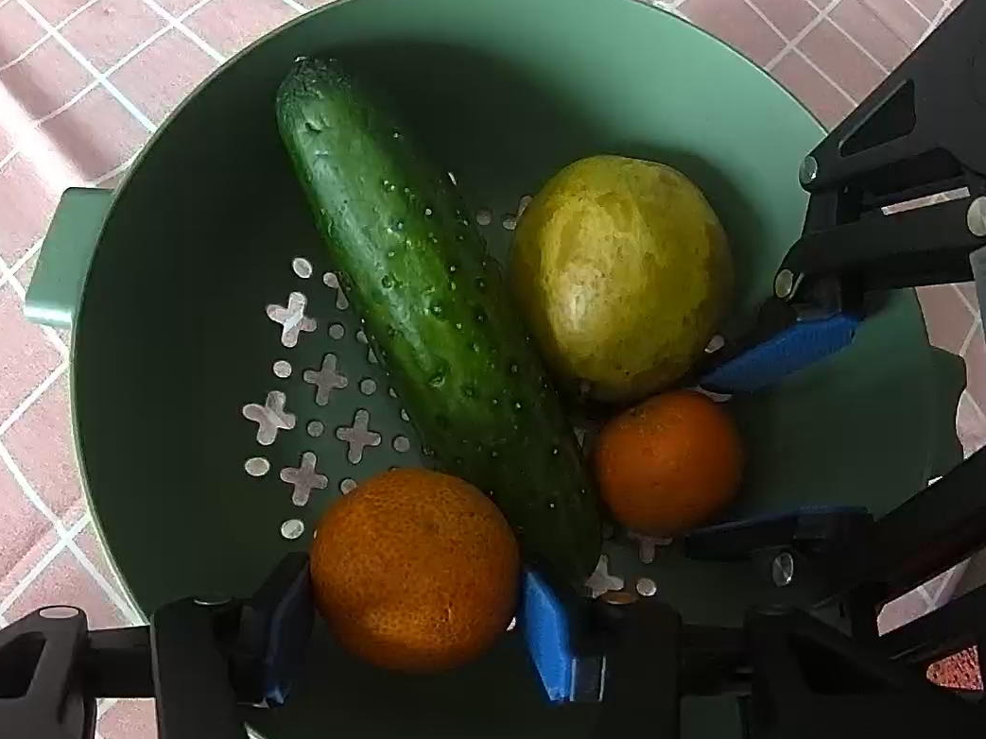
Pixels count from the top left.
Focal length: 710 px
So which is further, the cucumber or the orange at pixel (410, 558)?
I think the cucumber.
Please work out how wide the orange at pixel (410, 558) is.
Around 4.3 cm across.
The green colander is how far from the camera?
The depth is 19.6 cm.
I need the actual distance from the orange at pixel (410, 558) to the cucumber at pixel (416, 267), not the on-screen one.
Around 6.6 cm, point to point.
